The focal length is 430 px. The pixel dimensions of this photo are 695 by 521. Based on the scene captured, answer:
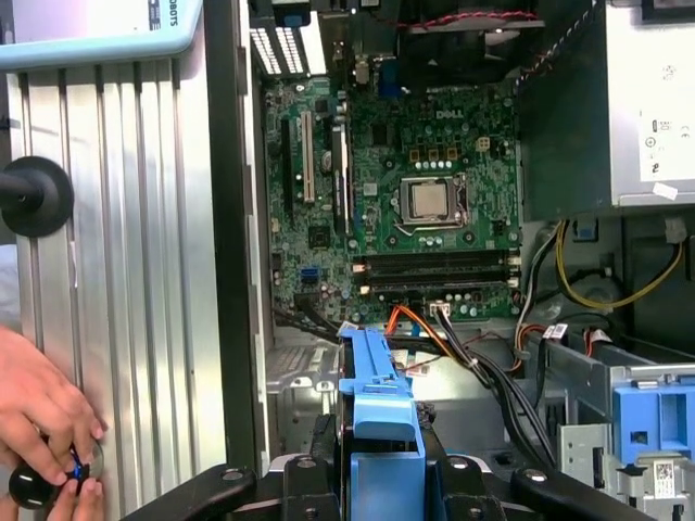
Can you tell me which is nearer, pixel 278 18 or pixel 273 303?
pixel 278 18

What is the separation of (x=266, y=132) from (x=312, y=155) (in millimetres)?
54

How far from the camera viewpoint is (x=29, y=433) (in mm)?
390

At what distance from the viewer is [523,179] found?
1.393 ft

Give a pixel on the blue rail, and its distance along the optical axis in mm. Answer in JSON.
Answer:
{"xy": [379, 395], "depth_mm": 139}

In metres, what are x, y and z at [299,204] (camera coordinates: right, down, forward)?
(-0.046, -0.061, 0.421)

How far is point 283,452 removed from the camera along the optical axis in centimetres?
43.8

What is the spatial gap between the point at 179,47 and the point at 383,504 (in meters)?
0.43

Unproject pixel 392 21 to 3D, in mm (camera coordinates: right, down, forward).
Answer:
(31, -166, 288)

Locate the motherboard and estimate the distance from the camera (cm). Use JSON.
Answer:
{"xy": [402, 195], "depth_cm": 41.7}

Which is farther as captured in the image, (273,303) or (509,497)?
(273,303)

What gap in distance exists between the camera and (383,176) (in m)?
0.42

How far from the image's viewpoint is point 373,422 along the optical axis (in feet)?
0.42

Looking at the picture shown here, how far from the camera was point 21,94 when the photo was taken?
443 millimetres

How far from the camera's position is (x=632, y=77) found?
0.28m

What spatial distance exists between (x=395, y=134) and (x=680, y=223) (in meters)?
0.25

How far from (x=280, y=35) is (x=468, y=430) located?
408mm

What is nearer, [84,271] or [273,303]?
[273,303]

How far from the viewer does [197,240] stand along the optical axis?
0.45m
